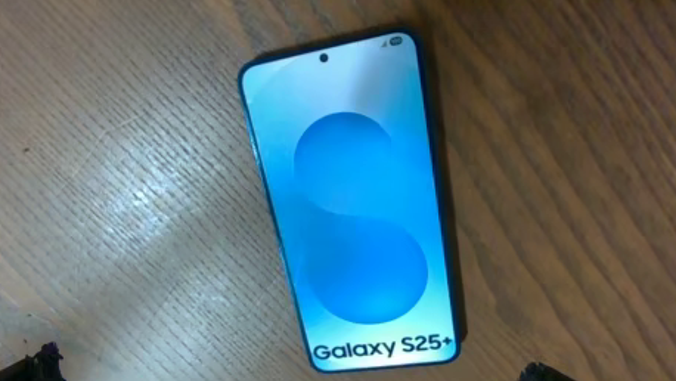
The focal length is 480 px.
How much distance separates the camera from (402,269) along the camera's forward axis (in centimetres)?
22.6

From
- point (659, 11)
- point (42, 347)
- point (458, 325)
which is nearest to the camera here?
point (659, 11)

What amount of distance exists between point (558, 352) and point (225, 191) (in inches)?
7.18

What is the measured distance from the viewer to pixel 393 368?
0.824 feet

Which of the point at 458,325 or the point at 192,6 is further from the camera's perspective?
the point at 458,325

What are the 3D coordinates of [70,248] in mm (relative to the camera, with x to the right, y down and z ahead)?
(-141, 31, 238)

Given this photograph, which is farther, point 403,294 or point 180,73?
point 403,294

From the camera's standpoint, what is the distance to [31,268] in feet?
0.80

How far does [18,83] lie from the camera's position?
0.21 m

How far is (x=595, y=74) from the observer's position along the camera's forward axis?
8.03 inches

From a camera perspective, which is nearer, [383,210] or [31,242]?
[383,210]

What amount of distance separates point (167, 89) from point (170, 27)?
0.086ft

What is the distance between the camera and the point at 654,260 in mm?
227

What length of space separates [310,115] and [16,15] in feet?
0.46

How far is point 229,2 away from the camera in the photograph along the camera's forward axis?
0.20 metres

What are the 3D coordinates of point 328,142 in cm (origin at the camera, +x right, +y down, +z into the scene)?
(-0.5, -2.0, 20.7)

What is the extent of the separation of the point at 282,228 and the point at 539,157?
0.378 ft

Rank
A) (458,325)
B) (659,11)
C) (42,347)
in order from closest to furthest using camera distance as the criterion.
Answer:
(659,11) → (458,325) → (42,347)

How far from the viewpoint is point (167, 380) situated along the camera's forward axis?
26.2cm

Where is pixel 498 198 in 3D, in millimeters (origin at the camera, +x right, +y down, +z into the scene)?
(70, 4, 221)

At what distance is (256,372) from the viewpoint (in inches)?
10.13

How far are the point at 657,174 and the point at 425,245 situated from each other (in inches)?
3.92

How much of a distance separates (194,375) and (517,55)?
227mm
